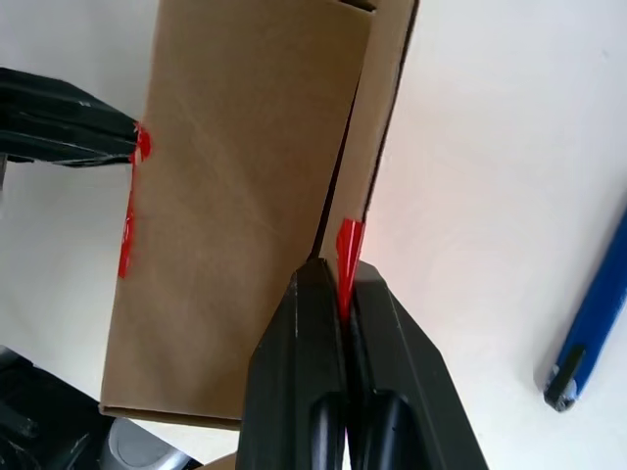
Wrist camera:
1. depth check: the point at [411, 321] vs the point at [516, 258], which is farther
The point at [516, 258].
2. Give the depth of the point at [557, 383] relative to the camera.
7.0 in.
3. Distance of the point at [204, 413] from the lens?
4.1 in.
